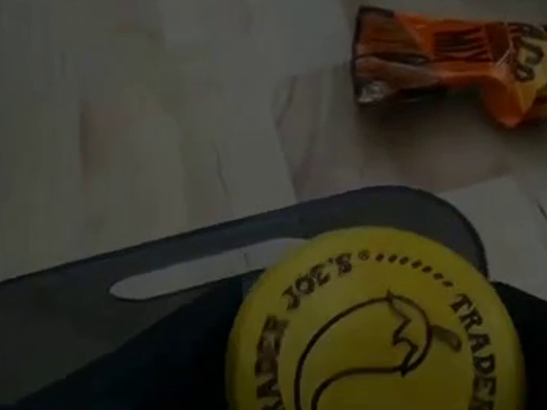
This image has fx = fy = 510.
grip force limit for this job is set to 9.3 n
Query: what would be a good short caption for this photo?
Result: kitchen items on a wooden surface
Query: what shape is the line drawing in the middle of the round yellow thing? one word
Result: pepper
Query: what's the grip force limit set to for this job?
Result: the grip force limit is set to 9.3 n.
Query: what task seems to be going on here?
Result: it's hard to say for sure, but the camera seems to be moving in on the round yellow item, maybe to pick it up.
